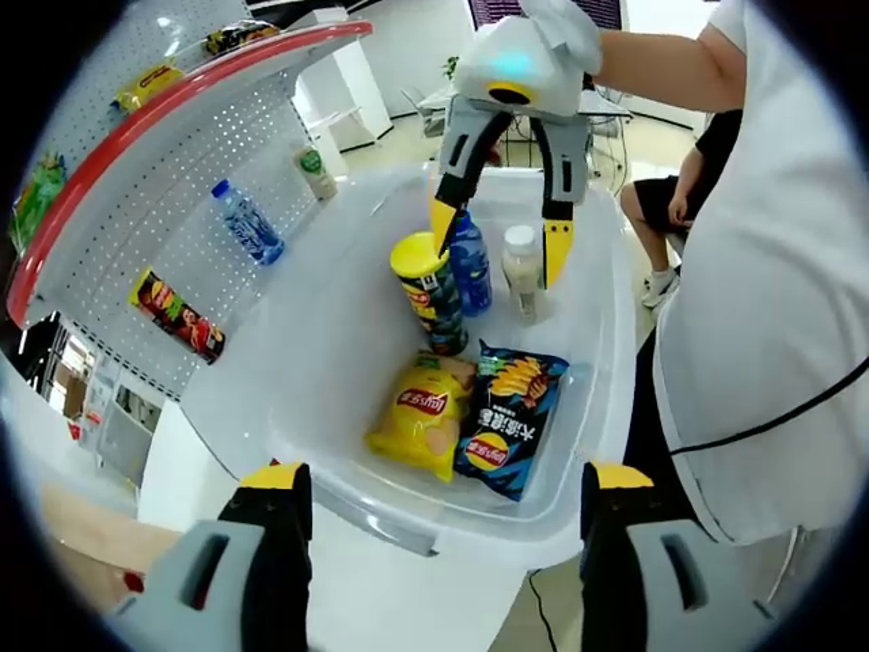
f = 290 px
Tell me the width of the yellow chip bag at (421, 416) in the real world. 10.2 cm
How far do you reckon the translucent white shopping basket at (321, 356) is from the dark blue chip bag at (500, 424)? 22.6 cm
Could you work out the distance between the green-capped bottle at (314, 174) and the white-capped pale bottle at (520, 269)? 51.5 cm
